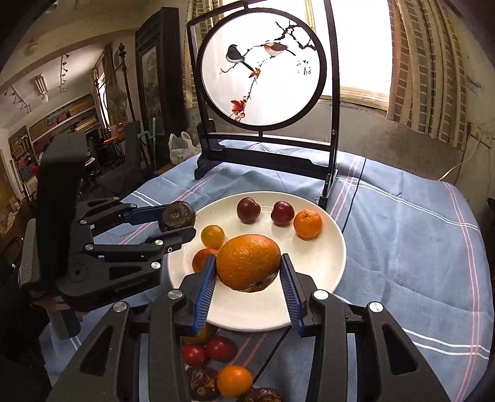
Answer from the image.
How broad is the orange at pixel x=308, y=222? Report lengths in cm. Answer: That'd be about 4.5 centimeters.
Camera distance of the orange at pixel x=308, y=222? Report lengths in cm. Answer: That's 27.5 centimeters.
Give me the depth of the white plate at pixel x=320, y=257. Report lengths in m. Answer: 0.257 meters.
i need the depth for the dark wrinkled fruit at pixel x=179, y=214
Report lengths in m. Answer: Depth: 0.192 meters.
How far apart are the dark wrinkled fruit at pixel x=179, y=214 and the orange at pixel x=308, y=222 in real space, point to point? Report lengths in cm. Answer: About 18.3 centimeters, straight-line.
